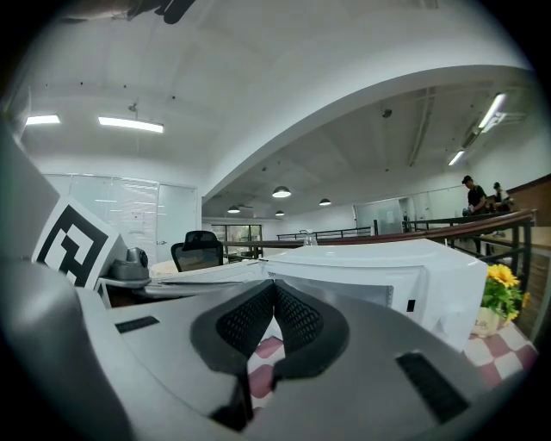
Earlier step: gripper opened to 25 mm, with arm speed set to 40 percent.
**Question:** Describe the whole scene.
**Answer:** A grey gripper with black, textured fingertips reaches over a red-and-white checkered cloth towards a large white box-like object, with yellow flowers to the right and a black-and-white square marker to the left. Behind are a dark office chair, glass partitions and railings under a white ceiling with tube and pendant lights. Two people are in the background on the right.

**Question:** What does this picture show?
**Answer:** It is a fisheye view from a gripper with black fingertips, facing a large white box-like object in a bright, office-like room.

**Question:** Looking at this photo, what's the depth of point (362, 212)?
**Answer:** Close to 5.00 m.

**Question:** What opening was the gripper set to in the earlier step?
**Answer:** 25 mm

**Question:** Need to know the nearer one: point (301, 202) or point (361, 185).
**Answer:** Going with point (361, 185).

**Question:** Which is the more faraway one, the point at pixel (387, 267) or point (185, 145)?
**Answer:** Point (185, 145) is farther.

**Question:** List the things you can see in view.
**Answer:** A gripper, a white box-like object, a black-and-white marker, an office chair, yellow flowers, a checkered cloth, railings, ceiling lights and two people.

